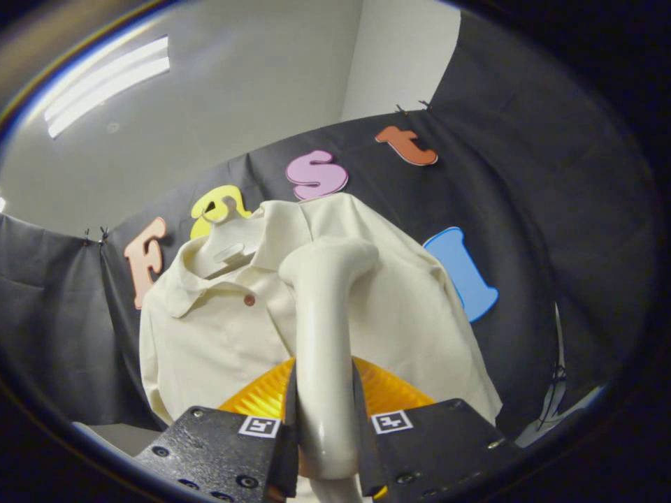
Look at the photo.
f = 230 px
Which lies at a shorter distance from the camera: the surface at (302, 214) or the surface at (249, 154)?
surface at (302, 214)
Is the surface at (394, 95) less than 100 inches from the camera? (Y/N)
Y
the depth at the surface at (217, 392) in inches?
7.5
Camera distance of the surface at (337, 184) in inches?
28.1
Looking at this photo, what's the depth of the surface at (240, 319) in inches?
9.2
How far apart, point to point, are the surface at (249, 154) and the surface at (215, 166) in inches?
6.1
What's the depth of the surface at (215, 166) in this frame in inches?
31.6
